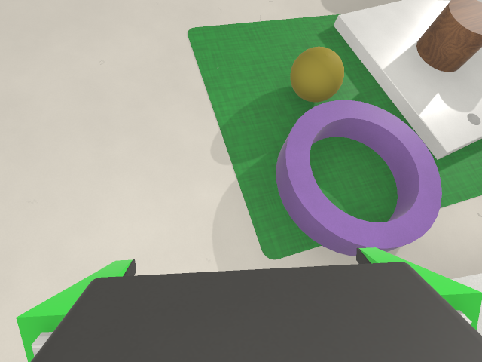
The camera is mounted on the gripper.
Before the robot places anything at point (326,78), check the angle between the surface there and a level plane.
50 degrees
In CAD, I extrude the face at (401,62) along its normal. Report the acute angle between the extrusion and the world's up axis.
0 degrees
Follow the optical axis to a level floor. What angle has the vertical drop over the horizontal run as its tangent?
64 degrees
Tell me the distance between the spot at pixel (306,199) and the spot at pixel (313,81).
8.9 centimeters
